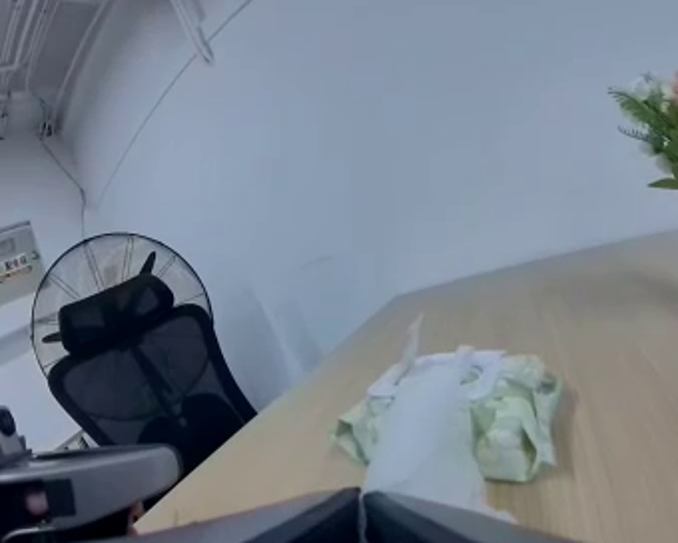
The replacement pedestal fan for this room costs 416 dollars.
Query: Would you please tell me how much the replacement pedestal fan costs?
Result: 416 dollars
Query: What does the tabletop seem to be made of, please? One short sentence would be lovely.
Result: The tabletop seems to be made of light-coloured wood or a wood-look laminate.
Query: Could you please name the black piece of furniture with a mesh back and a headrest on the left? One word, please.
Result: Chair
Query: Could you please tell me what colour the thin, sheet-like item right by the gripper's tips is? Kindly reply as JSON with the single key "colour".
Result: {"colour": "white"}
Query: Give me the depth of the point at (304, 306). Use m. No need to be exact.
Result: 1.3m
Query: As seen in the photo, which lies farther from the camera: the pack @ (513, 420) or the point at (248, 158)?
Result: the point at (248, 158)
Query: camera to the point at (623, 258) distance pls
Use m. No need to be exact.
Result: 0.5m
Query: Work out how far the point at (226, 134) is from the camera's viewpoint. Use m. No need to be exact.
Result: 1.3m
